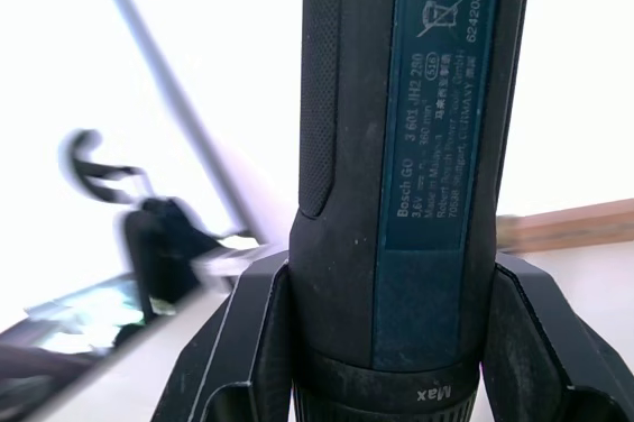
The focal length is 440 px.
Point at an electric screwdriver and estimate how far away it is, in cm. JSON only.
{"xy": [409, 64], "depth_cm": 6.0}
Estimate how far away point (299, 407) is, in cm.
9.1
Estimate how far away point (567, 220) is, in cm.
49.5
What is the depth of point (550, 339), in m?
0.062
